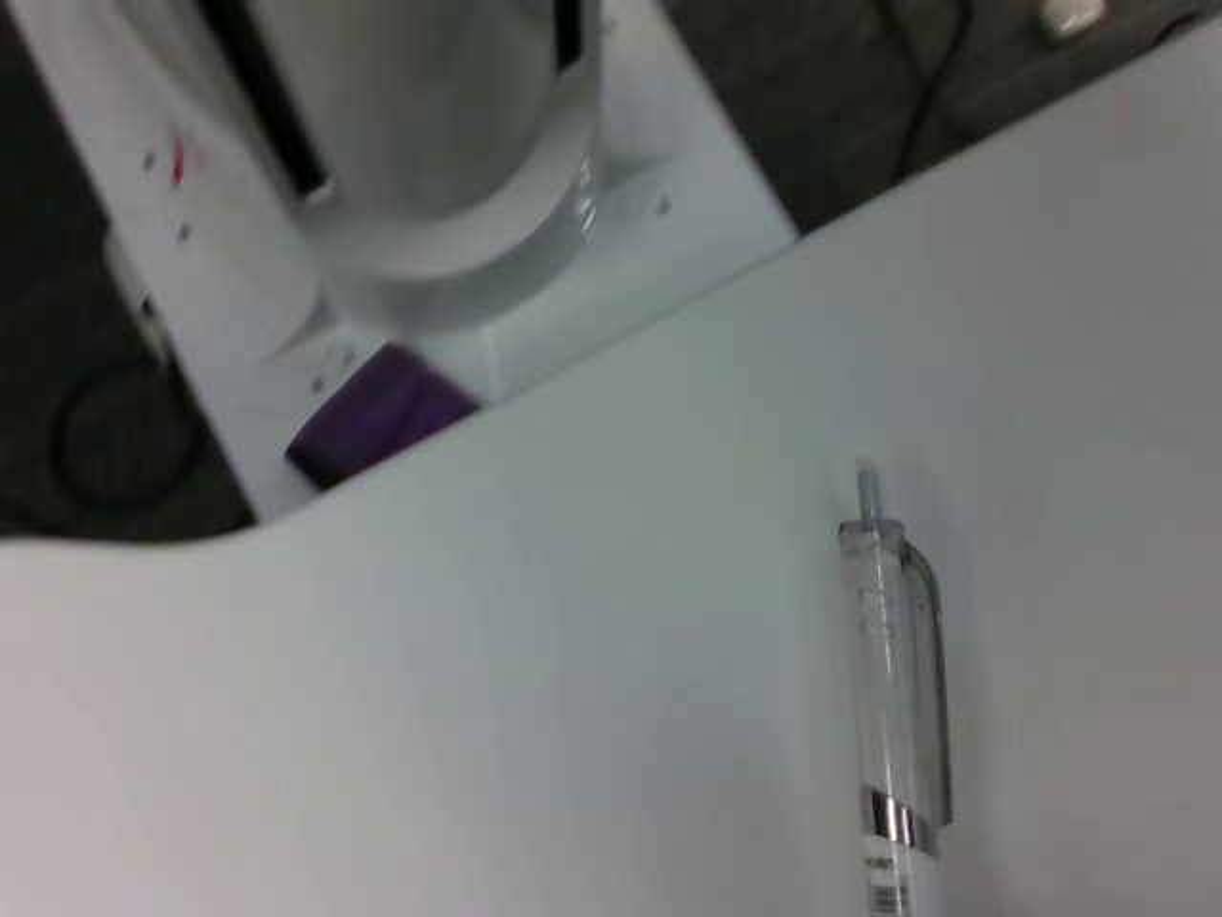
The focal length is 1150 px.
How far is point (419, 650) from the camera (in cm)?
21.1
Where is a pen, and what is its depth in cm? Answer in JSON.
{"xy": [898, 698], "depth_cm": 19.8}
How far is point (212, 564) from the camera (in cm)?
21.4
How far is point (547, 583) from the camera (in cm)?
21.4
